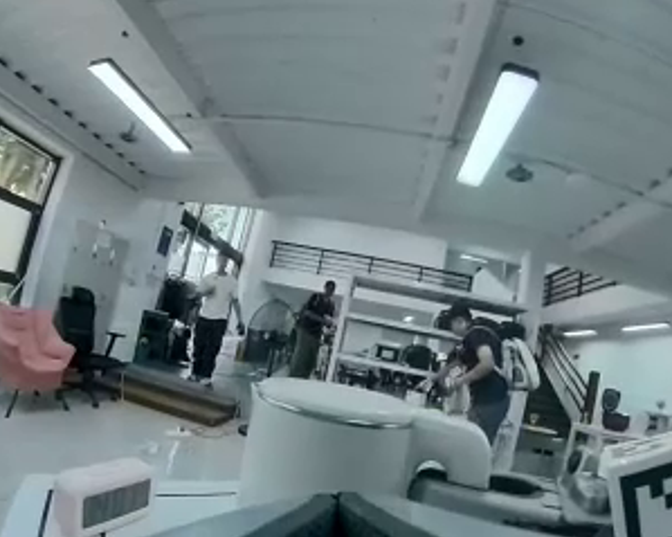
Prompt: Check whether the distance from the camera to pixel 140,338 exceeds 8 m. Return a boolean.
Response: false

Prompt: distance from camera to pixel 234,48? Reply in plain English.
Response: 2.16 m, roughly.

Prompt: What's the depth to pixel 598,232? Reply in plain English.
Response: Approximately 3.14 m.

